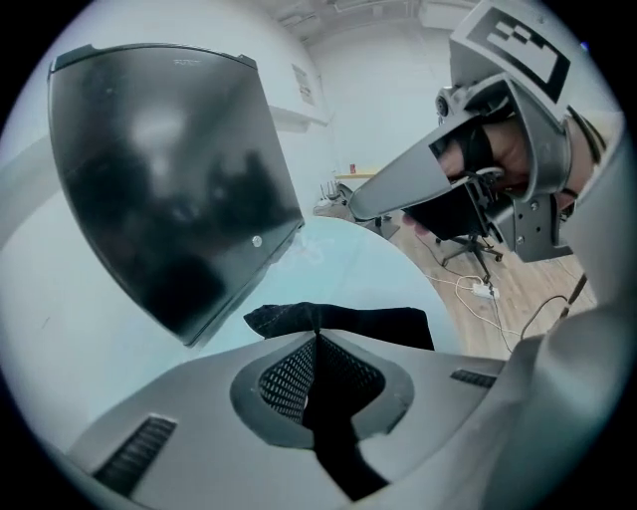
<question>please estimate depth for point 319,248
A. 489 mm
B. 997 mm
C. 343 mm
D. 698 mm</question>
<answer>C</answer>
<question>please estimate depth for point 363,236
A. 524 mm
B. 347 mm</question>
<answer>B</answer>
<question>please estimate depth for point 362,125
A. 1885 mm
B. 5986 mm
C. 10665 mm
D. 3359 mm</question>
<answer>A</answer>
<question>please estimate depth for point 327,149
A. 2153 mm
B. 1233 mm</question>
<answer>A</answer>
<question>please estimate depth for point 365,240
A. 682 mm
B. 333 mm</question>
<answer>B</answer>
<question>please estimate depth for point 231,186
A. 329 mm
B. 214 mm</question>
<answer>B</answer>
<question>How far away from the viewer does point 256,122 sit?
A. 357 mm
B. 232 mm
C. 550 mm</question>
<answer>B</answer>
